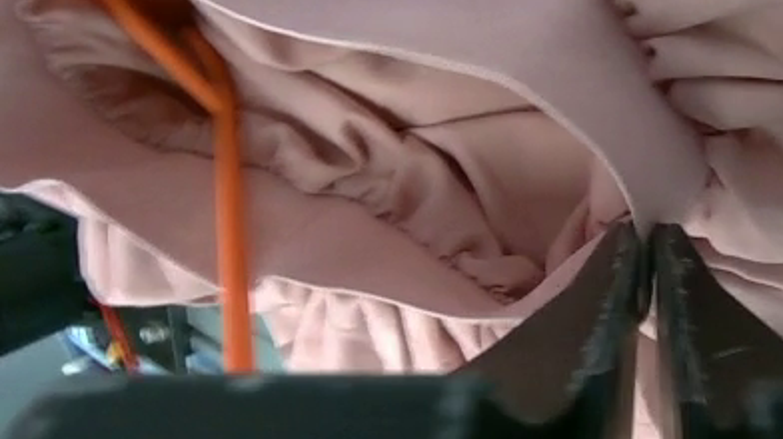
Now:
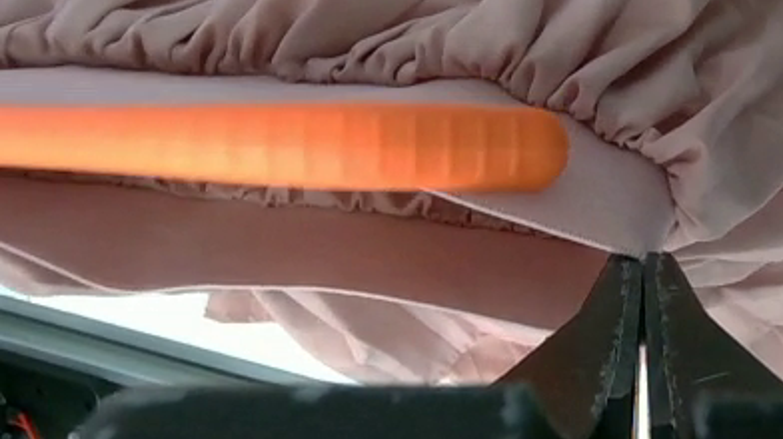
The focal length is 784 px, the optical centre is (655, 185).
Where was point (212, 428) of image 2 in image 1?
on the gripper
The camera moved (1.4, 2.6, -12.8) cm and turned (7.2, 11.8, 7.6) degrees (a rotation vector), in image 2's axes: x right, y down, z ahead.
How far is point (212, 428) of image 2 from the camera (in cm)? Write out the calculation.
In image 1: it moves with the camera, so can't triangulate
Depth by eye ≈ 3.9 cm
